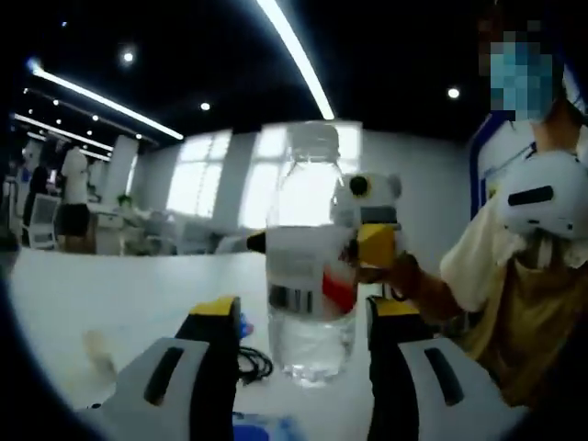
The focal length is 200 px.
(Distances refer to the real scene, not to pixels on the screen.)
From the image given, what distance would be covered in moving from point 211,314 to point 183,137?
15.688ft

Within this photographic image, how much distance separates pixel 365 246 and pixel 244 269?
3.945 ft

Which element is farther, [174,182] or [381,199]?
[174,182]

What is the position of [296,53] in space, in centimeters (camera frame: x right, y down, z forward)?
(-4.3, -142.7, 128.0)

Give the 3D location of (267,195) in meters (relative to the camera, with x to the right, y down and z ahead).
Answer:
(-0.490, -0.304, 2.834)

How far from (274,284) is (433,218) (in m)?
2.501

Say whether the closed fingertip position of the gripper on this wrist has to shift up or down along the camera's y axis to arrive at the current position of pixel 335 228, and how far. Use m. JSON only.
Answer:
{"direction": "up", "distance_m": 0.045}

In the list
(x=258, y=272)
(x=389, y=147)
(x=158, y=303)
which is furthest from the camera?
(x=389, y=147)

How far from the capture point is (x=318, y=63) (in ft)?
5.758

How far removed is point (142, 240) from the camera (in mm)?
2007

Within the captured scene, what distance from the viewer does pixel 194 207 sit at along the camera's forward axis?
134.11 inches

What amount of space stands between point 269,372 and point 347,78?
2.647 meters

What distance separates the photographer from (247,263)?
1.372m

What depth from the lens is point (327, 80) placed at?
201.3cm

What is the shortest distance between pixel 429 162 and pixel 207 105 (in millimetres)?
3211

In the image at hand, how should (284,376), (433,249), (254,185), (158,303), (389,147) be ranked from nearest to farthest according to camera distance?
(284,376)
(158,303)
(433,249)
(389,147)
(254,185)

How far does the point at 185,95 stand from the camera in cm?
248.0

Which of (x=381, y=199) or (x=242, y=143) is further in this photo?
(x=242, y=143)

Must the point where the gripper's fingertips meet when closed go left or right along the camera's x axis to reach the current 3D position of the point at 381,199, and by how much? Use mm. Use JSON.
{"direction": "right", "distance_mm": 87}

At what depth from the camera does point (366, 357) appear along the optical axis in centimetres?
41.3

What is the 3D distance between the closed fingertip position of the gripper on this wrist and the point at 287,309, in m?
0.032

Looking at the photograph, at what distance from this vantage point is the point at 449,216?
6.280 feet

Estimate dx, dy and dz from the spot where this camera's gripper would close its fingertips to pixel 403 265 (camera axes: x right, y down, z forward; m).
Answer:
(0.134, 0.013, 0.096)

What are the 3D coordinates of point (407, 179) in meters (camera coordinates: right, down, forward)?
(1.341, -0.457, 2.175)

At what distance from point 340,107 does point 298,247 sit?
2.962 metres

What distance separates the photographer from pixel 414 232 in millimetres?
2065

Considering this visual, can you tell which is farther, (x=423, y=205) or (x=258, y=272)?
(x=423, y=205)
